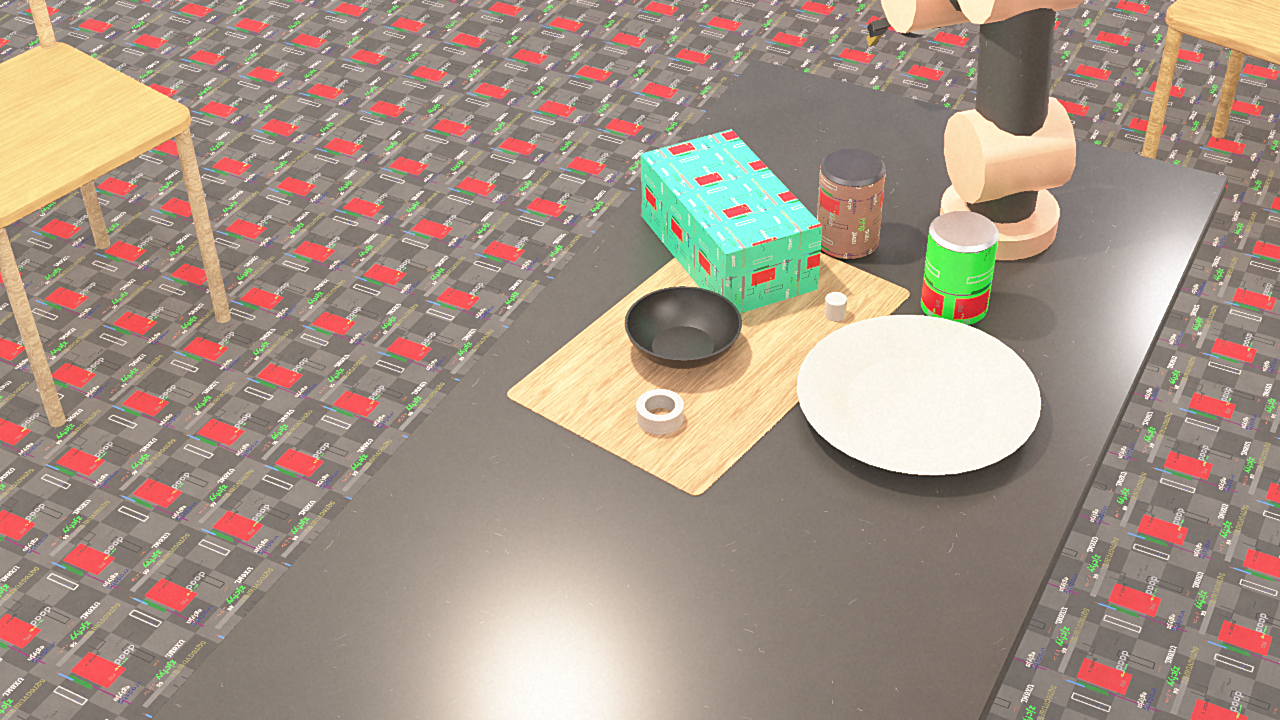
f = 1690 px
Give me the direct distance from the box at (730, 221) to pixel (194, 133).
approx. 221 centimetres
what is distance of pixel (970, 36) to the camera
approx. 404 centimetres
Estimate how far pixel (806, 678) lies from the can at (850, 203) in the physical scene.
approx. 62 centimetres
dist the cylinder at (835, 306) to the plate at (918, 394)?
approx. 15 centimetres
